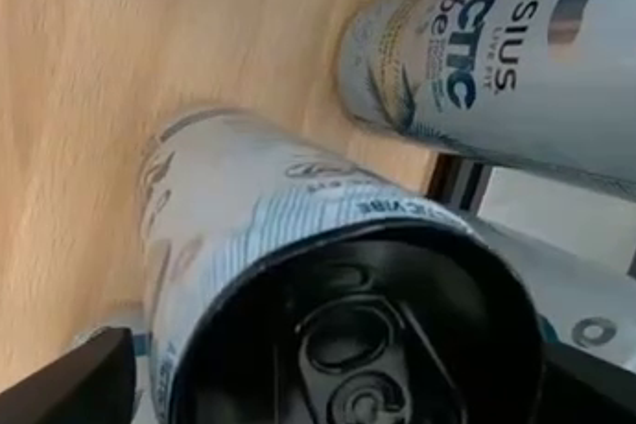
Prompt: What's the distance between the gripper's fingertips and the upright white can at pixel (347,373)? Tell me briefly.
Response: Around 0.021 m to the upright white can at pixel (347,373).

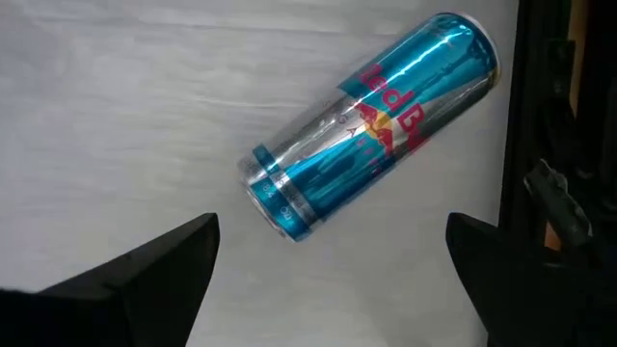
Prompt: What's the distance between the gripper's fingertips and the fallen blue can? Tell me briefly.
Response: Around 0.057 m to the fallen blue can.

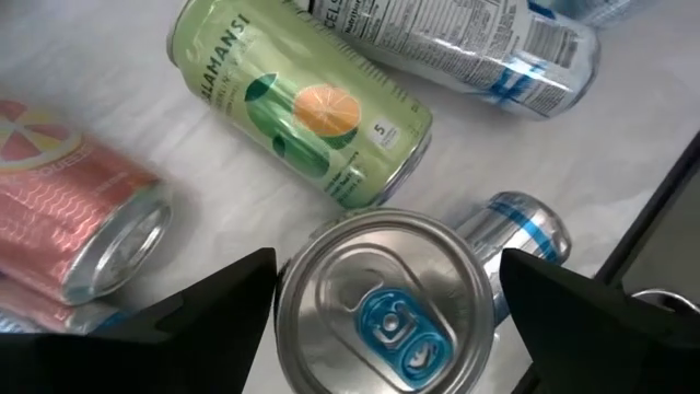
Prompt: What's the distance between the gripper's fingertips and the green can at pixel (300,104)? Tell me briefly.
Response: Around 0.082 m to the green can at pixel (300,104).

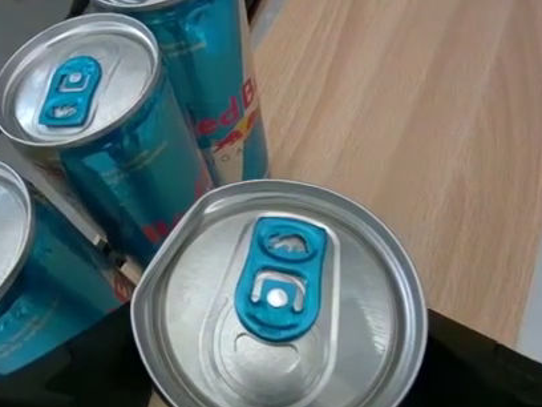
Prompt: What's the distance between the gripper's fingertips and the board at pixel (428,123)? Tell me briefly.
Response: Around 0.202 m to the board at pixel (428,123).

